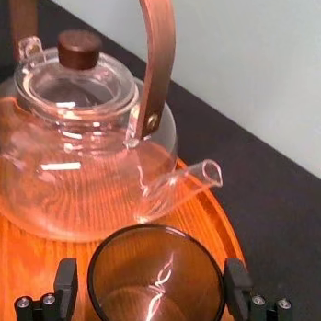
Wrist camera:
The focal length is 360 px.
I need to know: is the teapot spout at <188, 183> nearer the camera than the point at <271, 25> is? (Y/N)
Y.
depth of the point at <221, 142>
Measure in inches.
Around 15.0 in.
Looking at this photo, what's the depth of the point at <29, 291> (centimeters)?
Around 21.6 cm.
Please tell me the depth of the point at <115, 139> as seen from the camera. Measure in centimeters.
Around 21.8 cm.
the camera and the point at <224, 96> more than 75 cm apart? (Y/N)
N.
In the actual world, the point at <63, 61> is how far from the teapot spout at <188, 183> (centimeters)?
Around 10.6 cm.
